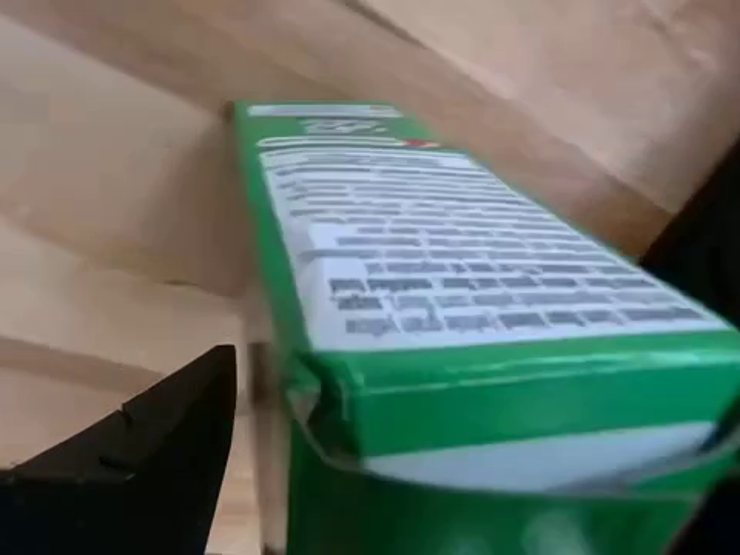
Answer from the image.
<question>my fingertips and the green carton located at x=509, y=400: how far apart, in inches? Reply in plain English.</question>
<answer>The separation between the fingertips and the green carton located at x=509, y=400 measures 2.6 in.</answer>
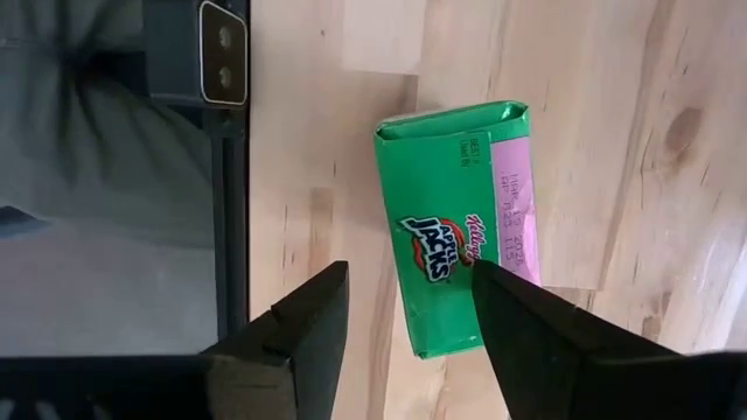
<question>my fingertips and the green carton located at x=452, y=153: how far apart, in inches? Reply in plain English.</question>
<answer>The separation between the fingertips and the green carton located at x=452, y=153 measures 1.4 in.</answer>
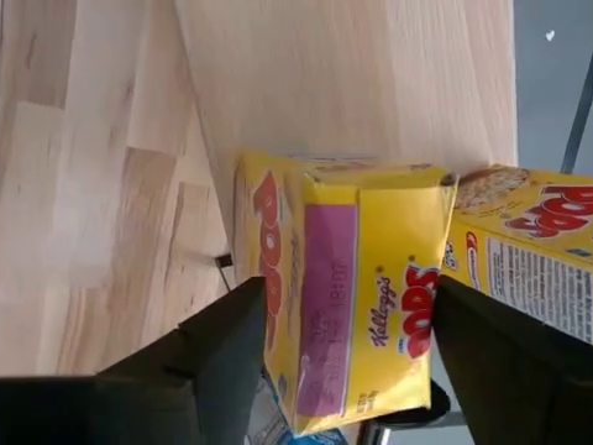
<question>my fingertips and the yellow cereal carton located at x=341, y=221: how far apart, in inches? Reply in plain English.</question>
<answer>The separation between the fingertips and the yellow cereal carton located at x=341, y=221 measures 1.0 in.</answer>
